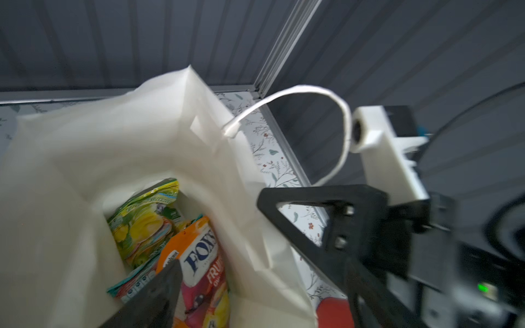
If you index the photo as a matrix with rows counted from the top, does the teal-edged packet at [127, 284] sit in an earlier row than the green-and-yellow packet at [145, 219]?
No

Would the green-and-yellow packet at [145, 219] appear on the left or right if this photo were shown unmirrored?
Left

If you convert top-origin pixel y to y-up coordinates using y' = height - y, which has the smaller y', the teal-edged packet at [127, 284] or the green-and-yellow packet at [145, 219]?
The teal-edged packet

